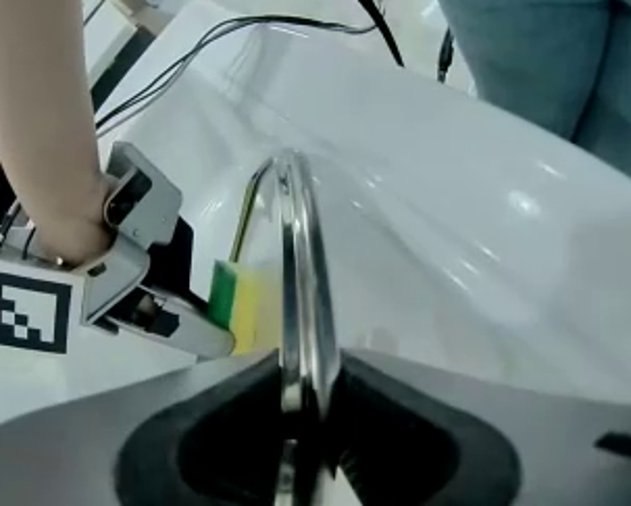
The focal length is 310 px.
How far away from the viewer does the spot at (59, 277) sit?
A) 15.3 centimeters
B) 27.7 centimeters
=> A
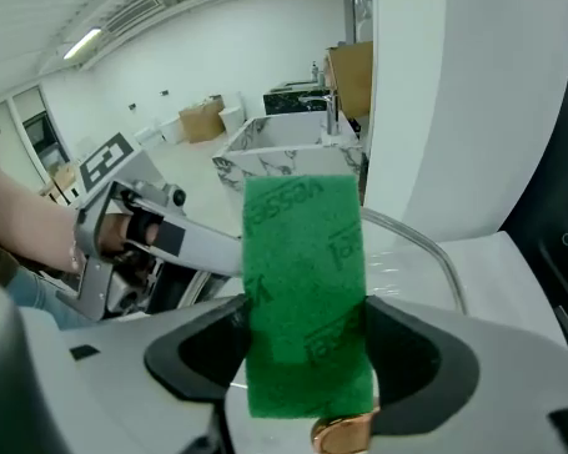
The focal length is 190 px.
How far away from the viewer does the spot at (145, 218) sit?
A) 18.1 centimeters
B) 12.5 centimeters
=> B
